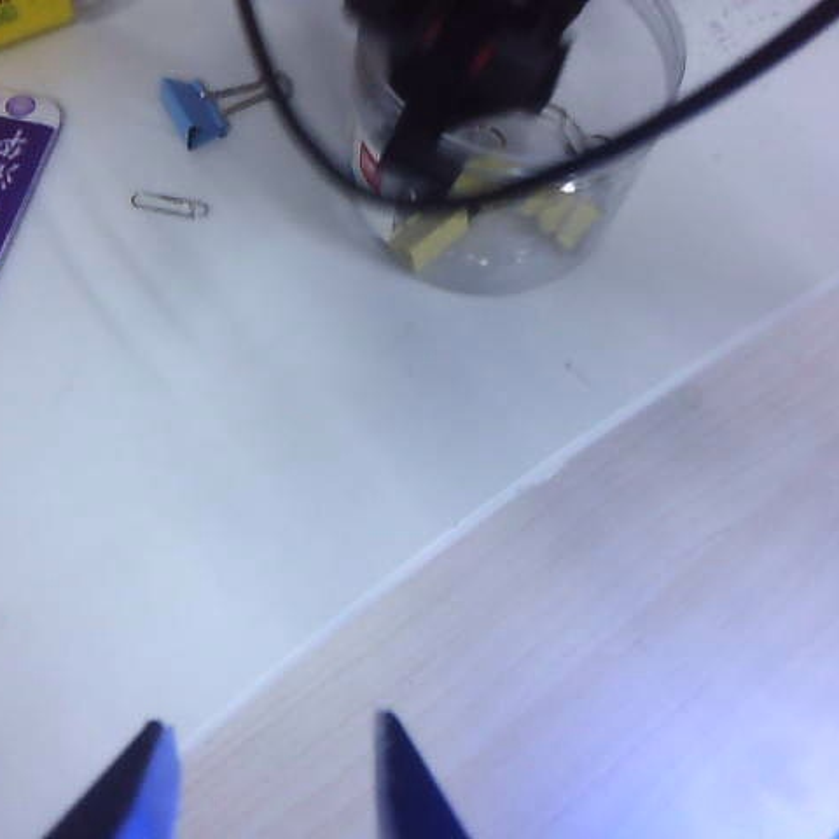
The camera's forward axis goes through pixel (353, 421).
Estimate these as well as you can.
Output the position of the jar minus the position of the fingertips, along camera axes x right, y up, z backward, in centimetres. (7.1, 9.8, -19.2)
pos of the clips relative to cam, x right, y up, z backward, in centimetres (2.8, 6.3, -26.6)
How far is the paperclip from the fingertips along the camera's axes (x right, y up, z backward)? Express x, y, z in centimetres as the signed offset from the fingertips to it. (-5.8, 11.6, -19.2)
Can you work out the 3D position of the blue clip relative to the camera? Please use x right, y up, z backward and give the numbers in centimetres. (-5.9, 11.6, -29.5)
